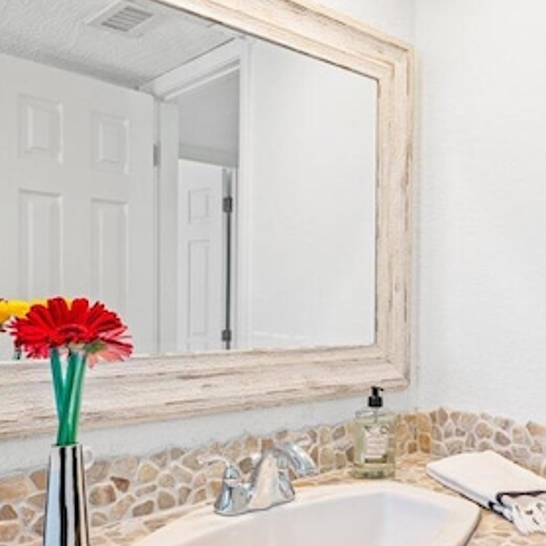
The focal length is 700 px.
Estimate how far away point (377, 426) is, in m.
1.470
